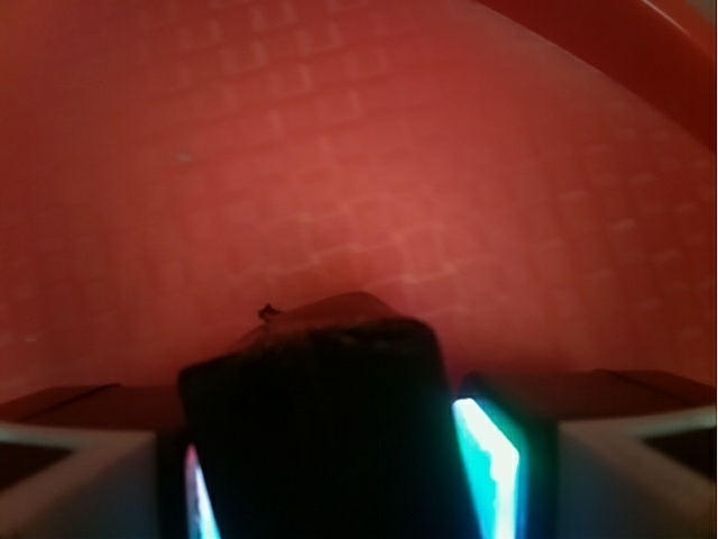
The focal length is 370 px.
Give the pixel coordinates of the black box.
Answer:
[320,431]

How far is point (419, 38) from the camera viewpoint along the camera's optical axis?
93 mm

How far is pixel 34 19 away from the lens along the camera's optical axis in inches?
3.60

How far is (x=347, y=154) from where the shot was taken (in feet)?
0.300

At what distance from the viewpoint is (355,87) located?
0.303 ft

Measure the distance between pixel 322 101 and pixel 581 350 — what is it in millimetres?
91

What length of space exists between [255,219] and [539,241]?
0.071 metres

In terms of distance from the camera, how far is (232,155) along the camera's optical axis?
0.091 m

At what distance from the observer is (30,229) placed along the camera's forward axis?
8.9 centimetres

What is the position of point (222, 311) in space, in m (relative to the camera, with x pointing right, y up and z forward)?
(-0.029, -0.009, 0.089)

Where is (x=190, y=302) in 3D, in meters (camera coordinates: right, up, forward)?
(-0.037, -0.007, 0.089)

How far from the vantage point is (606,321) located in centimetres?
9.1

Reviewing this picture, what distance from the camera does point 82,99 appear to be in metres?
0.091

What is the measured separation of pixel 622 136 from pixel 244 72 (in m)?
0.101

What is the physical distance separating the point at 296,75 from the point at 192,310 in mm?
64
